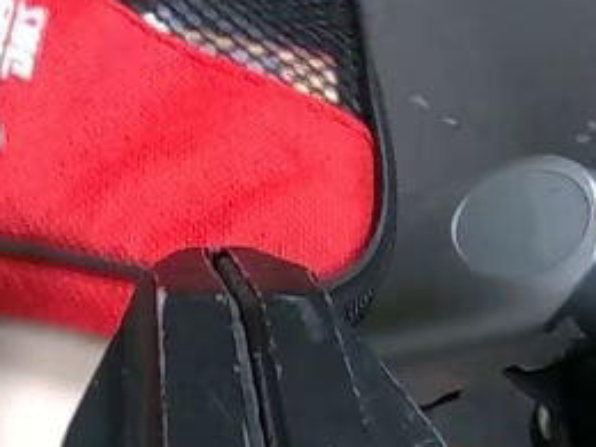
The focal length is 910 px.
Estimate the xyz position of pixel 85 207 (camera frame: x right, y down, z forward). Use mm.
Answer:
(-37, -3, 154)

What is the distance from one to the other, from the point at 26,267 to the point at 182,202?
0.031 metres

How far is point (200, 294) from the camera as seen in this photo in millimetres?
79

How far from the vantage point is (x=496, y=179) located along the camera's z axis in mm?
379

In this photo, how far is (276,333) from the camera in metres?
0.075

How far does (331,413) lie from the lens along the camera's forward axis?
0.225 feet

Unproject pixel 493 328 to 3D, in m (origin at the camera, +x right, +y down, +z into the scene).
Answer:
(0.072, 0.040, 0.359)

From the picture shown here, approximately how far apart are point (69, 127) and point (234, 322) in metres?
0.094

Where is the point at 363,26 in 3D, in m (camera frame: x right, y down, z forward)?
(0.014, -0.045, 0.212)

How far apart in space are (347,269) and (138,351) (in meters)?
0.103

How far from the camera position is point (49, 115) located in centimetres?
15.8

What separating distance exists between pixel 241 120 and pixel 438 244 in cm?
21.1

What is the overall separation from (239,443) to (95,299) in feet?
0.312

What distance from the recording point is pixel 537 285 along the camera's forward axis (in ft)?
1.139

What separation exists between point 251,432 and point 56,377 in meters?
0.103

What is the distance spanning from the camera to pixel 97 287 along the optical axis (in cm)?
15.3

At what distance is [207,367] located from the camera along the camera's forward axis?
0.069 meters

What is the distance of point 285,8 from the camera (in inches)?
8.06
